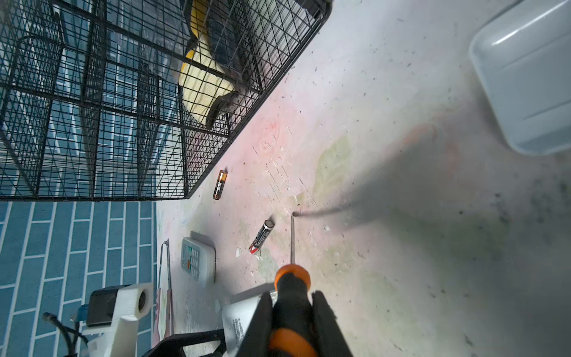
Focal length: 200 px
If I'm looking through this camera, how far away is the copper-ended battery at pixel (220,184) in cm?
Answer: 29.5
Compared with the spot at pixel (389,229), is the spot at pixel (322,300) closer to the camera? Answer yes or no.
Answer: yes
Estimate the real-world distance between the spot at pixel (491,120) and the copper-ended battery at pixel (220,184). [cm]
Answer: 28.2
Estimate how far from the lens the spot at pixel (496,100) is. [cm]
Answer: 8.9
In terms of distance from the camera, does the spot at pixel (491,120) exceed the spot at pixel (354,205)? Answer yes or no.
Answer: no
